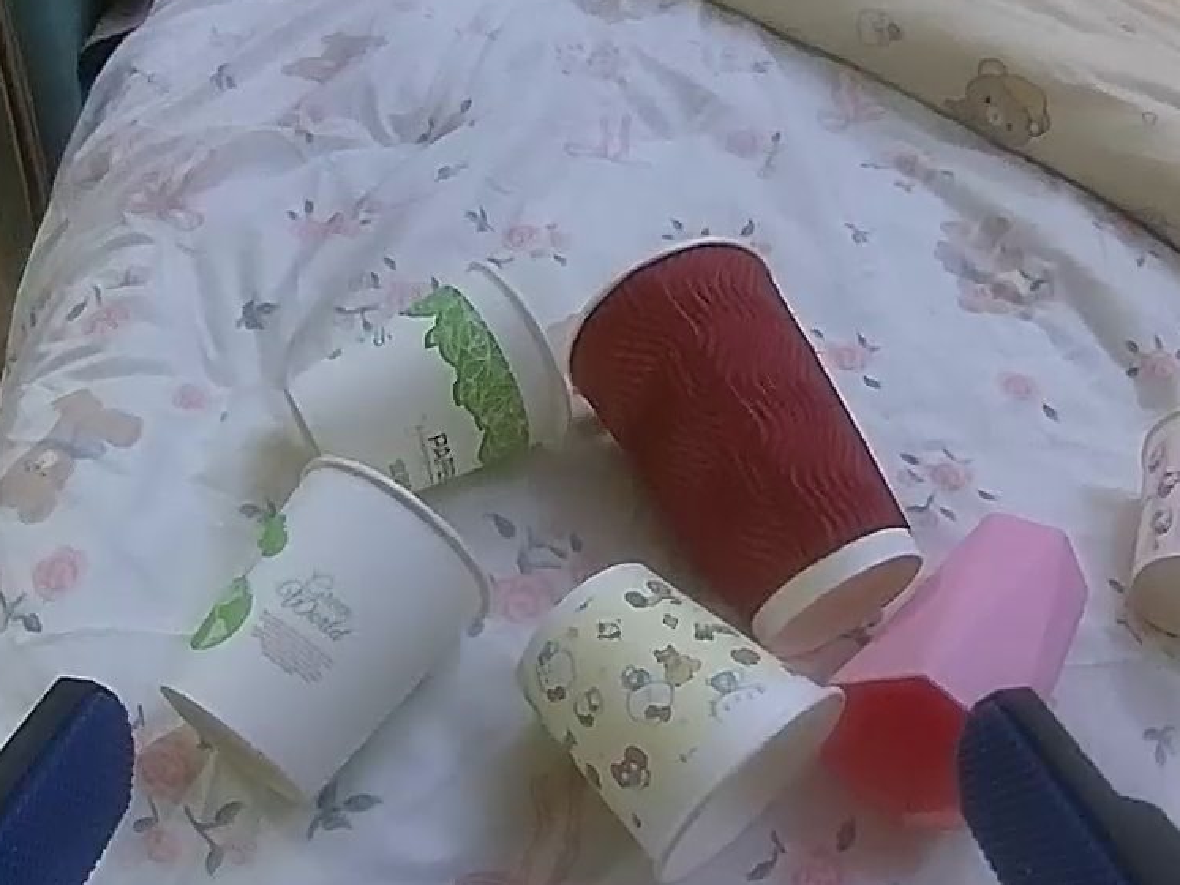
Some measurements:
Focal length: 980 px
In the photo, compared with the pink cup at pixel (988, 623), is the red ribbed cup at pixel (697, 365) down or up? up
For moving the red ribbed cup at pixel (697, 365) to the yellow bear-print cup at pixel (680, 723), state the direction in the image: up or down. down
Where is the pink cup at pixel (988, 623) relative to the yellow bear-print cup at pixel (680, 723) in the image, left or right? right
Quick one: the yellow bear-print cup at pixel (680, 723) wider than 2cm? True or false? true
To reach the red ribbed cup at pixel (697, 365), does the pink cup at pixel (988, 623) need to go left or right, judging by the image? left
